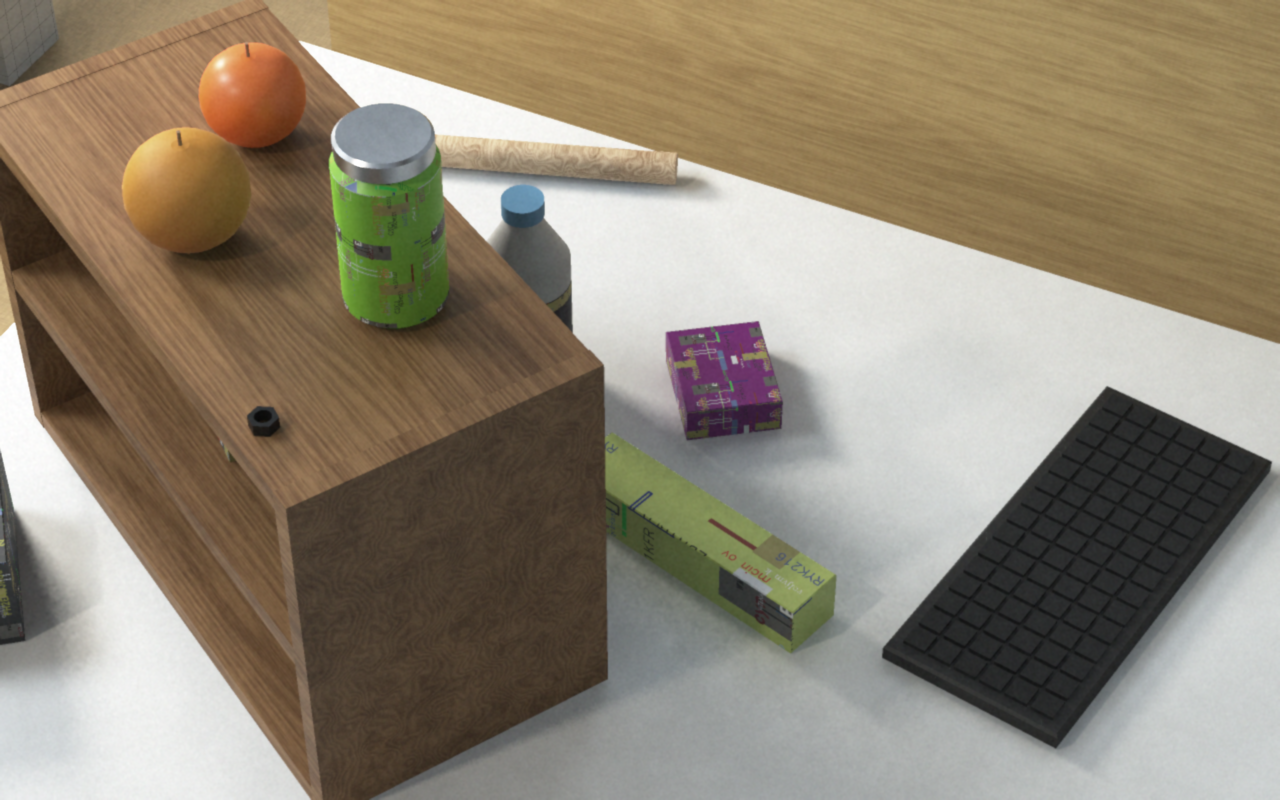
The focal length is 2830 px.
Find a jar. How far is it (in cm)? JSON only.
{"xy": [389, 215], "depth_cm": 159.3}
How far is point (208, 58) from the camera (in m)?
1.847
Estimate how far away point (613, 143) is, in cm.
222.9
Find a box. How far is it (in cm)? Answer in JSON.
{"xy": [723, 380], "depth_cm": 199.6}
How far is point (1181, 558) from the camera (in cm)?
189.4
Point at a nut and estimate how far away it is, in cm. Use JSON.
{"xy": [262, 416], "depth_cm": 160.5}
